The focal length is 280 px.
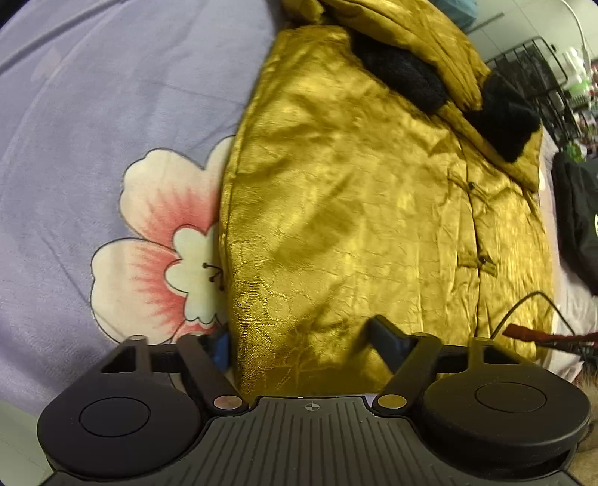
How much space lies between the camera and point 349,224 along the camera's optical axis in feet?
0.523

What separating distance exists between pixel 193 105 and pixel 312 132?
0.083 meters

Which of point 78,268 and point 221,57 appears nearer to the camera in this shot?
point 78,268

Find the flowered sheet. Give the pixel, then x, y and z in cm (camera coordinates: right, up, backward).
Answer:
(93,131), at (-13.3, 7.5, -12.2)

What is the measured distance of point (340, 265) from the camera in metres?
0.151

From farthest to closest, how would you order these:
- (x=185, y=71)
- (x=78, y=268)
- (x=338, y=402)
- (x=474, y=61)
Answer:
(x=474, y=61) > (x=185, y=71) > (x=78, y=268) > (x=338, y=402)

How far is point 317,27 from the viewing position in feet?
0.586

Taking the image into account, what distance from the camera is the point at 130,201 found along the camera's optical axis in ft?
0.435

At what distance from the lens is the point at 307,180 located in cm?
14.9

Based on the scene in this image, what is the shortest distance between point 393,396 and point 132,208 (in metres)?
0.153

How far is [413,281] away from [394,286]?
0.021 metres

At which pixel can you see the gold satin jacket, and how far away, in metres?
(355, 194), 0.165 metres

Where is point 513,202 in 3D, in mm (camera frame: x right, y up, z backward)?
(292, 69, -309)

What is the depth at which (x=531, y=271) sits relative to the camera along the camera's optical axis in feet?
0.991

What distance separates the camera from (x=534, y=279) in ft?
0.999

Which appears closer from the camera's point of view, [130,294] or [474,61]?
[130,294]

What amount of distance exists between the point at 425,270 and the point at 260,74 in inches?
7.76

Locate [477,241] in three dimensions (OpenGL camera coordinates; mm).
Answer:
(173, 11, -244)

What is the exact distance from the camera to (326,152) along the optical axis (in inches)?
6.22
